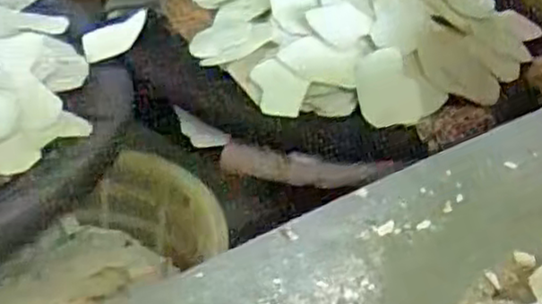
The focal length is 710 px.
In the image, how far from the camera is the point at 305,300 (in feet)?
1.749

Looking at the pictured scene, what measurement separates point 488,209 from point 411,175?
0.250 feet

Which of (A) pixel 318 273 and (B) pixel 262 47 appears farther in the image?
(B) pixel 262 47

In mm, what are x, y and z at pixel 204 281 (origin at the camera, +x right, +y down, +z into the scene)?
(-50, 99, 545)

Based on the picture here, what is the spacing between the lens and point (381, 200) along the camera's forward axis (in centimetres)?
61.8

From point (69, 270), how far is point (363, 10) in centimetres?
61.0

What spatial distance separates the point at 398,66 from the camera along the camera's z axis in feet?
3.642

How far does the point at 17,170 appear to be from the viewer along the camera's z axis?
3.393 feet

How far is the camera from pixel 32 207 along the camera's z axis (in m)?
1.003

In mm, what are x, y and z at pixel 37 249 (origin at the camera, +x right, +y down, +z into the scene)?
(-353, 148, 1098)

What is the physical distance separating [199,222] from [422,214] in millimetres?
580

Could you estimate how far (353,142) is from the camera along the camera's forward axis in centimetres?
113.4

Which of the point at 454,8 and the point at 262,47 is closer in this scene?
the point at 262,47

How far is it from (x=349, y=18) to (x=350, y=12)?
0.034 feet

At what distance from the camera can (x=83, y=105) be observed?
115.0cm

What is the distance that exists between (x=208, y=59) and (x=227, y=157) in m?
0.183

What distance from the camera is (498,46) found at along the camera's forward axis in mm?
1256

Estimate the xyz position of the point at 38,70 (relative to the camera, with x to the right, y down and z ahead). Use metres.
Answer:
(-0.367, -0.130, 1.142)

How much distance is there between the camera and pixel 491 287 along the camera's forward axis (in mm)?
548

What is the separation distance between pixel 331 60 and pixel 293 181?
0.210 meters

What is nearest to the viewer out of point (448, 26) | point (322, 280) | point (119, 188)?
point (322, 280)

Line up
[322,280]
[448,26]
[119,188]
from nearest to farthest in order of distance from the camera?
[322,280]
[119,188]
[448,26]

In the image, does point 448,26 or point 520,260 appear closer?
point 520,260
